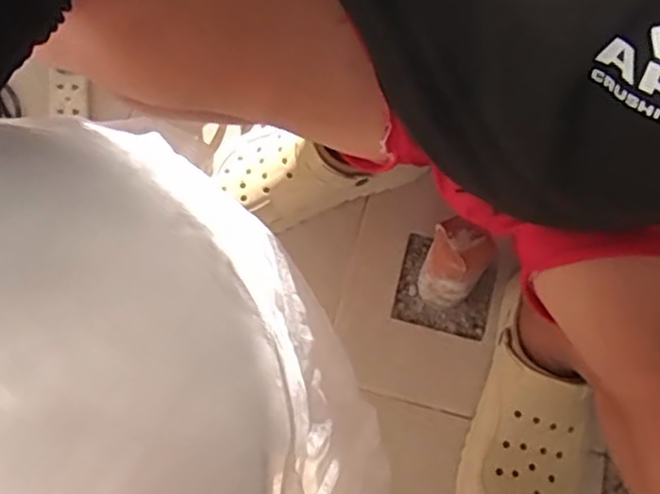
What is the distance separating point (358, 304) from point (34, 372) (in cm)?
49.5

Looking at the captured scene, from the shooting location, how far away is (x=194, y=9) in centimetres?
44.6

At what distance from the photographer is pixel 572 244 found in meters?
0.483

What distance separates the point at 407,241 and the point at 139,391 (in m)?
0.540

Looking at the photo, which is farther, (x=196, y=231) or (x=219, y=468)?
(x=196, y=231)

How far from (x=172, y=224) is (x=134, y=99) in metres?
0.206

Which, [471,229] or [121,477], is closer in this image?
[121,477]

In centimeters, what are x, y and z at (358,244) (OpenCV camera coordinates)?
(3.2, -0.3, 78.4)

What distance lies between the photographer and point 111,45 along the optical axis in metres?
0.425

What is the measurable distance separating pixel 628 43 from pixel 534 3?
0.036 metres

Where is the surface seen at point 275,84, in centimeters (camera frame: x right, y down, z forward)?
(-3.7, -11.1, 47.8)

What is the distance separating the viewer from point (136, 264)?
30.3 centimetres

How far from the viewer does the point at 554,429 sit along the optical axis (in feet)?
2.147

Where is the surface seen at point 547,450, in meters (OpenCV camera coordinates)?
(0.202, 0.189, 0.655)

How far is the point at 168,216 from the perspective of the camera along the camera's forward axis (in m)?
0.320

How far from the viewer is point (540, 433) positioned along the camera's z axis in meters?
0.655

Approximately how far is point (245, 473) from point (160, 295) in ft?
0.271

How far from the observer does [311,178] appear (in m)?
0.738

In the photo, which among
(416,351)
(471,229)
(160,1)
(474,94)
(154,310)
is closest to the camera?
(154,310)

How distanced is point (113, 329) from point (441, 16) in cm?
18.8

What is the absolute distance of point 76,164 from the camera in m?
0.331

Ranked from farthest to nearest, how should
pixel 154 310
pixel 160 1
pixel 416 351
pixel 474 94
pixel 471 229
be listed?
pixel 416 351 → pixel 471 229 → pixel 160 1 → pixel 474 94 → pixel 154 310

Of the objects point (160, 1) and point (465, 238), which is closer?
point (160, 1)
